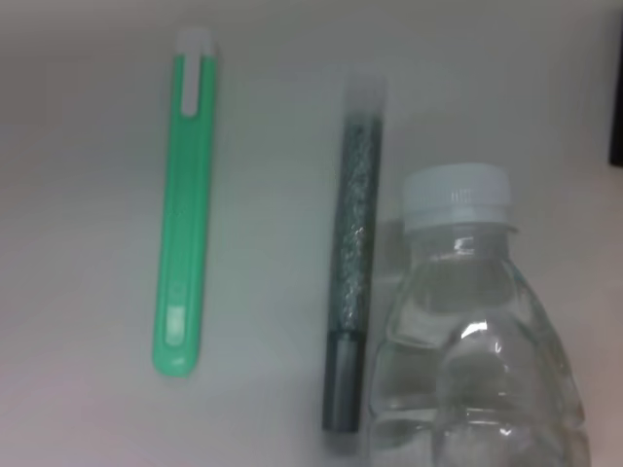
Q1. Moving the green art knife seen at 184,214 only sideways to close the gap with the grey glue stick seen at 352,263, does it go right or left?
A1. right

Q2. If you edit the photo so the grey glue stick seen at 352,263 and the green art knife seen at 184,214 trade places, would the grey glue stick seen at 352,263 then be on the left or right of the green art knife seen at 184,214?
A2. left

